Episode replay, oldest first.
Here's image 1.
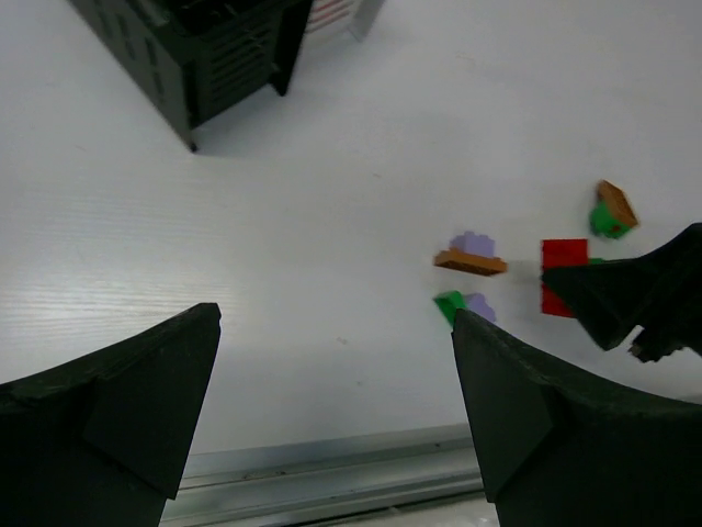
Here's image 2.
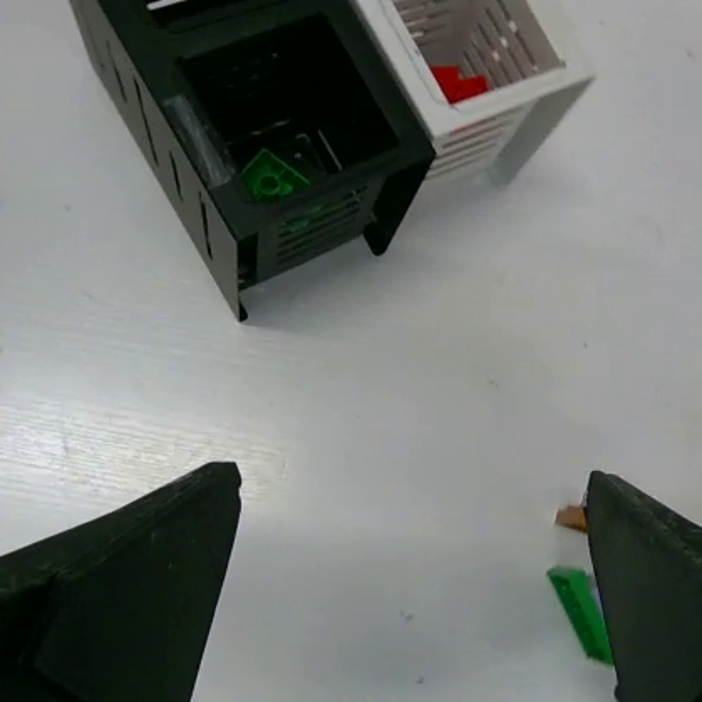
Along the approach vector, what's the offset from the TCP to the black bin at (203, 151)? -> 183 mm.
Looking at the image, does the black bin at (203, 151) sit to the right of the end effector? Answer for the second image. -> Nope.
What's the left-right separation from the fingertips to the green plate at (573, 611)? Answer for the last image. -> 94 mm to the right.
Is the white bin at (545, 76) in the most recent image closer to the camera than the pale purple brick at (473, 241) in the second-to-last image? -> Yep.
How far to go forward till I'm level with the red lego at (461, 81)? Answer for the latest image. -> 318 mm.
